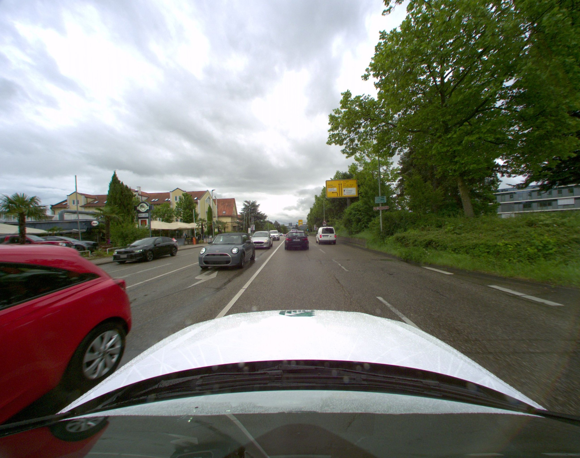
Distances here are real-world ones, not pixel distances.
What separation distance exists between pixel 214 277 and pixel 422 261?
8.24 m

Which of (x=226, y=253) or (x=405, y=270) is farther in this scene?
(x=226, y=253)

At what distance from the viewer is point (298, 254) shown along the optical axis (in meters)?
12.8

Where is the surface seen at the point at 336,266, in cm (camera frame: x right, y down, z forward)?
(164, 150, 842)

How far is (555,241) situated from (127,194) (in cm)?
2793

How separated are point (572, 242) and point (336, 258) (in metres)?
7.52

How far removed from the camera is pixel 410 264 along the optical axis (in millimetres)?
8658

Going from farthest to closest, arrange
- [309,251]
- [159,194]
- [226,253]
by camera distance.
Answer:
[159,194]
[309,251]
[226,253]

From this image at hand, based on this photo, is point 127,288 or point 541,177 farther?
point 541,177

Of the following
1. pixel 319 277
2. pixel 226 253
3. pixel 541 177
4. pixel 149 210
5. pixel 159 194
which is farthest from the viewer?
pixel 159 194

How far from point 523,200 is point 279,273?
111 m

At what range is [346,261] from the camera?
10.1m

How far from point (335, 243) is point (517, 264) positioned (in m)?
15.2

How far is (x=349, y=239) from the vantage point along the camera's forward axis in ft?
75.5

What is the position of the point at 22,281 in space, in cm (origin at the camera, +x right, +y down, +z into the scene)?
(-272, 53, 217)

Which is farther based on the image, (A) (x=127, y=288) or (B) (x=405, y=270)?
(B) (x=405, y=270)

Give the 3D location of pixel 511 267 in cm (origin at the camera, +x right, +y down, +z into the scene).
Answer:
(628, 113, 627)

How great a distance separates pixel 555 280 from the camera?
5.20m

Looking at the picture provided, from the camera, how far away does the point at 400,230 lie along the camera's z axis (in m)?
14.2

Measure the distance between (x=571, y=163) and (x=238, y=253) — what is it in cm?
2315

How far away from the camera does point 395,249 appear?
1189cm

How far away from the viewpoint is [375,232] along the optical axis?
54.6 feet

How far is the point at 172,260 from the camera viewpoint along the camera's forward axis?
2346cm
